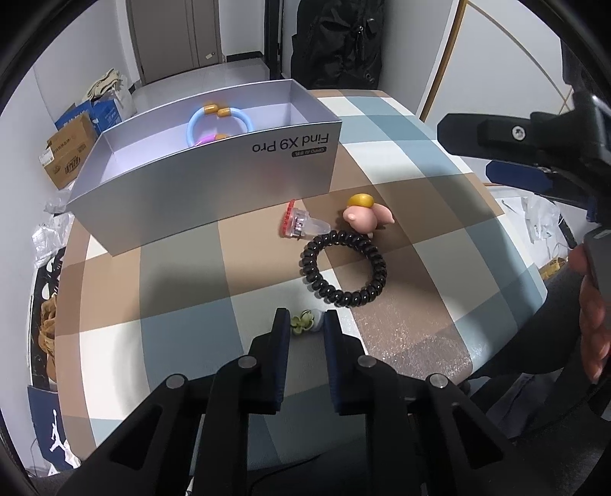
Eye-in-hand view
What's the depth of the surface at (313, 427) in this frame, in inches? Round it.
Answer:
Roughly 4 in
Let me know the depth of the surface at (359, 310). Give it in inches. Round it.
Answer:
Roughly 5 in
The surface at (359, 310) is how far from the surface at (132, 166), in inches? Round it.
Answer:
Roughly 9 in
The surface at (374, 132) from the surface at (313, 427), distance, in inches? Round it.
Answer:
Roughly 11 in
What depth would a depth sensor at the camera report for the surface at (183, 217), in inches? Round it.
Answer:
Roughly 5 in
Under 4.8 in from the camera, the surface at (374, 132)?
Answer:
No
How far does the camera sit from the surface at (132, 166), in inches? Round it.
Answer:
Roughly 7 in
How far is the surface at (451, 157) from me, looking through this camera, in inches? Round it.
Answer:
Roughly 9 in
